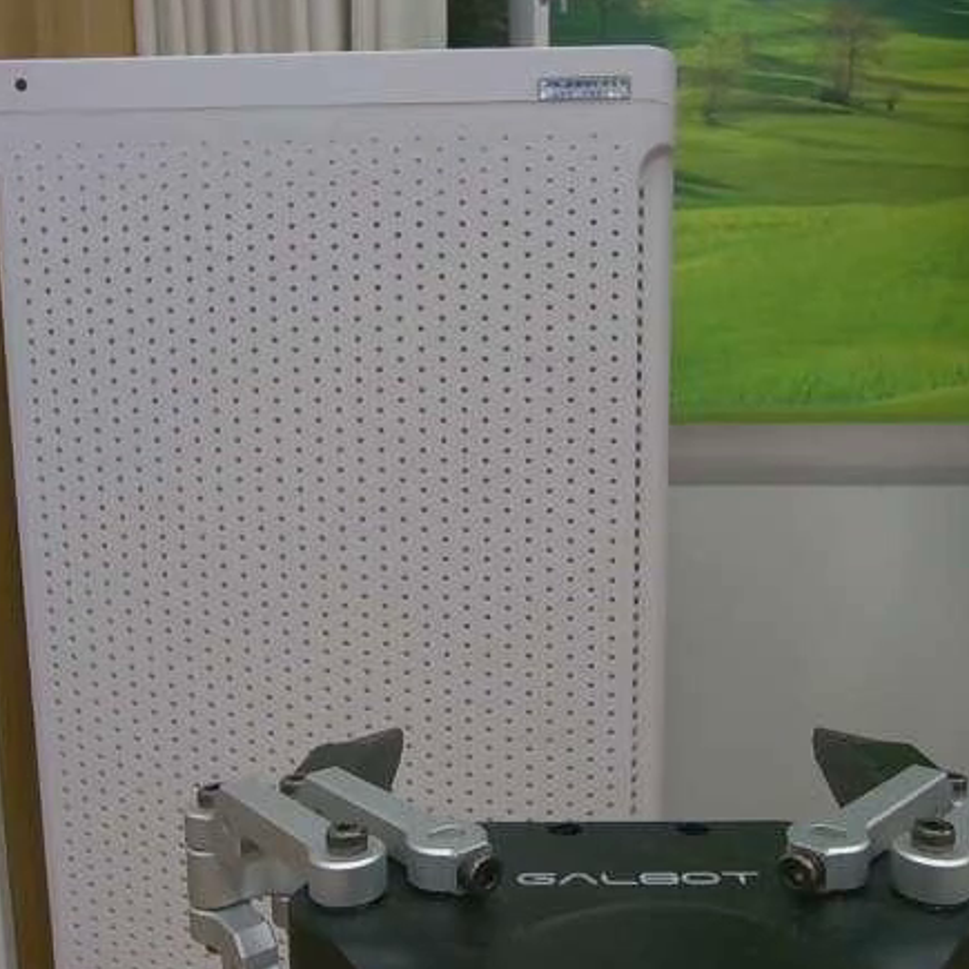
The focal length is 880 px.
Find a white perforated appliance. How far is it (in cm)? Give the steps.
Pixel: (335, 299)
Endpoints: (25, 566), (660, 551)
Apparent size = sqrt((660 - 25)**2 + (566 - 551)**2) = 635 px
Actual size ~ 54.3 cm
Distance from the camera = focal length * actual size / apparent size = 880 * 54.3 / 635 = 75.3 cm
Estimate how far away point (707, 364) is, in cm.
120.1
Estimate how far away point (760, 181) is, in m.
1.162
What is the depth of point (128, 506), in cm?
73.7
